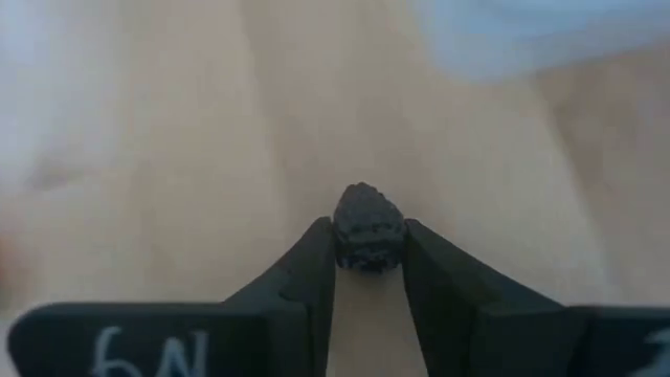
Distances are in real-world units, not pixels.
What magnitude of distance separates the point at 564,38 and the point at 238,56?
114mm

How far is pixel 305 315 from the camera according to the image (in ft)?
0.185

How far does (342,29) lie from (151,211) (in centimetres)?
9.4

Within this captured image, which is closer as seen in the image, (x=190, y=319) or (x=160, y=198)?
(x=190, y=319)

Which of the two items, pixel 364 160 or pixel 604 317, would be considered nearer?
pixel 604 317

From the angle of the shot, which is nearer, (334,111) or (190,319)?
(190,319)

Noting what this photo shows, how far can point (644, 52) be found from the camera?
0.364 feet

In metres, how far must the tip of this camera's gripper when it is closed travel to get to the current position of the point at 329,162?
0.030

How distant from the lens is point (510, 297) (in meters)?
0.062

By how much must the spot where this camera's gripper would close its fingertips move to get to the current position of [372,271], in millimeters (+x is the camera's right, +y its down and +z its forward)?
(1, 6, -9)

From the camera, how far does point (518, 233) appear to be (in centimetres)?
10.5

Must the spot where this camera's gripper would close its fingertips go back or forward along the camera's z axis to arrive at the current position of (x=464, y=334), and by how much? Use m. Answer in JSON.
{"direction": "back", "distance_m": 0.044}

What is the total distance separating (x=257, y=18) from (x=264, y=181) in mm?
63

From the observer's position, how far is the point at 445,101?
115 mm

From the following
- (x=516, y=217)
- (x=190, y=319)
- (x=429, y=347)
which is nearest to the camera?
(x=190, y=319)

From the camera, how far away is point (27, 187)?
12.6 centimetres

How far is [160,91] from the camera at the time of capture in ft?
0.416

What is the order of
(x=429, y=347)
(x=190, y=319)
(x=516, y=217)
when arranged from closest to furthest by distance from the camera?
(x=190, y=319)
(x=429, y=347)
(x=516, y=217)

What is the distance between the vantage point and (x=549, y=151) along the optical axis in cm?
10.8

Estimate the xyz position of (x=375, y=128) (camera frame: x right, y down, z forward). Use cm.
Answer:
(1.4, -2.0, 11.6)

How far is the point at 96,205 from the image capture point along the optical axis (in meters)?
0.121

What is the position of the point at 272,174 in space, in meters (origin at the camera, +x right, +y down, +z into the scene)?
(-0.021, -0.004, 0.117)

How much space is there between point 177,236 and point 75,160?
1.99 inches

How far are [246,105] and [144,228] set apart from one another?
0.184 feet

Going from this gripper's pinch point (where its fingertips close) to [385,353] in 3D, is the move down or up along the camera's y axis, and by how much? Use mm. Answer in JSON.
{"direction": "down", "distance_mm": 32}

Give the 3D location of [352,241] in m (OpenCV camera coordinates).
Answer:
(0.005, 0.015, 0.097)

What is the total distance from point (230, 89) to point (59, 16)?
0.272 ft
